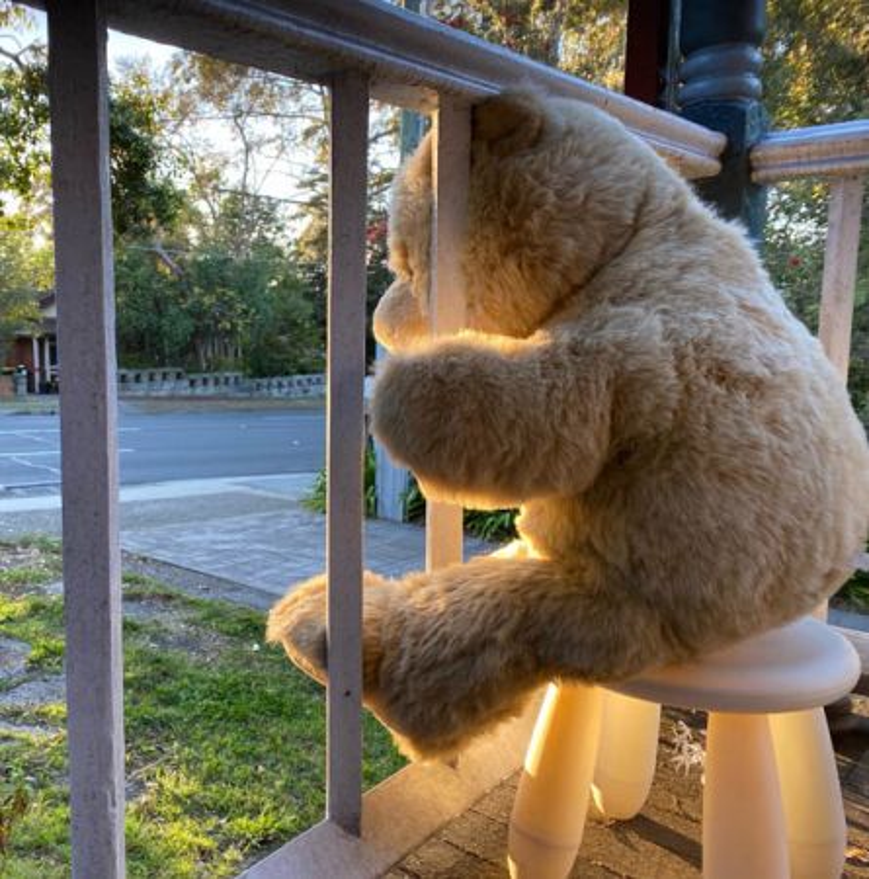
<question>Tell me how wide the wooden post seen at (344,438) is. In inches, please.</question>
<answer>1.4</answer>
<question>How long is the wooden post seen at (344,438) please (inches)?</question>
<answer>28.7</answer>
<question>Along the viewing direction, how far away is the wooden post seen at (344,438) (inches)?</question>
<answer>45.0</answer>
